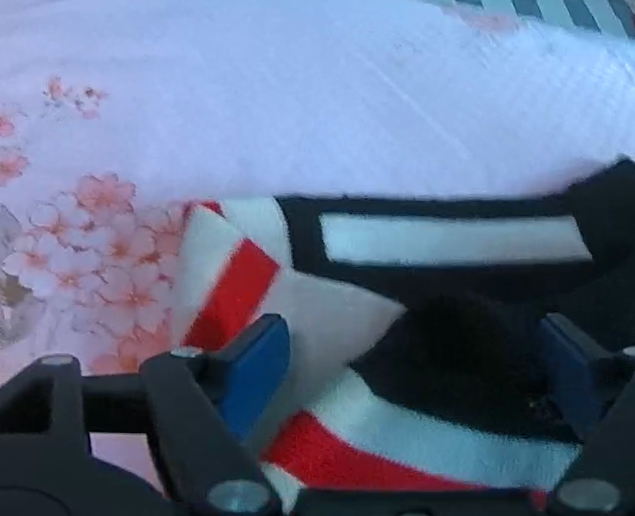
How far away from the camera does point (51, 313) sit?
20.3 cm

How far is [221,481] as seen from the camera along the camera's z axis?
2.68 inches

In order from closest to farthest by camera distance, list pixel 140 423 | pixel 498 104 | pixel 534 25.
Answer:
pixel 140 423 < pixel 498 104 < pixel 534 25

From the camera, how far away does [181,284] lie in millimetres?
181

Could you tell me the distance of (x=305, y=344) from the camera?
17.9 cm

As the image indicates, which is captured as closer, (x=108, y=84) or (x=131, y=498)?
(x=131, y=498)

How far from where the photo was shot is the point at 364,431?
0.523ft

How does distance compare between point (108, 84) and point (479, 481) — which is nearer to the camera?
point (479, 481)

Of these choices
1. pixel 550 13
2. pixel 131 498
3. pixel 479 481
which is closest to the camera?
pixel 131 498

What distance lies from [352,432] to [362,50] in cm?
22.4

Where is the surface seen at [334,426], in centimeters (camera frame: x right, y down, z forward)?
(0.4, 4.5, 15.5)

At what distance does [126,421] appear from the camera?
0.318 feet

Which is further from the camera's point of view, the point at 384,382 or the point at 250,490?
the point at 384,382

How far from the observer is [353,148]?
0.26 meters

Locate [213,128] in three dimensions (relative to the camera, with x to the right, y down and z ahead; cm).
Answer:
(-4.9, -5.8, 26.6)

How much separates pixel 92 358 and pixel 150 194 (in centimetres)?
7.7

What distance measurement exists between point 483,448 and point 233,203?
118mm

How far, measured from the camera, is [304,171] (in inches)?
9.95

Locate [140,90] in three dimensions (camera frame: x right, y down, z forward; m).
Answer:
(-0.091, -0.081, 0.280)

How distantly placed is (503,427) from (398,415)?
3.2 cm

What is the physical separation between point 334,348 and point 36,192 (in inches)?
5.87

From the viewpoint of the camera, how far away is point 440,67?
12.09 inches

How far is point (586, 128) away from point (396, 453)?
213mm
